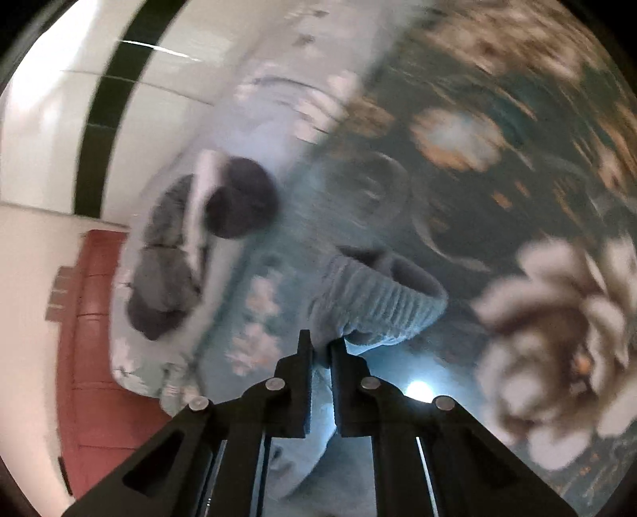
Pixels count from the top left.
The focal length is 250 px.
**Distance of the spot at pixel (225, 304) from the lens, in centimetres? Format: JSON**
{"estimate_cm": 44.3}

**how far away is the spot at pixel (352, 121) from the camera in this shot
Measure in centimetres. Format: JSON**
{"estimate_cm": 25.1}

**Work out how far the spot at pixel (124, 213) is from the camera's viewpoint. Measure in centimetres. Format: JSON**
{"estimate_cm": 121.6}

**Is the spot at pixel (360, 462) less than 8 centimetres away from where the picture was taken? Format: JSON**
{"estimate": false}

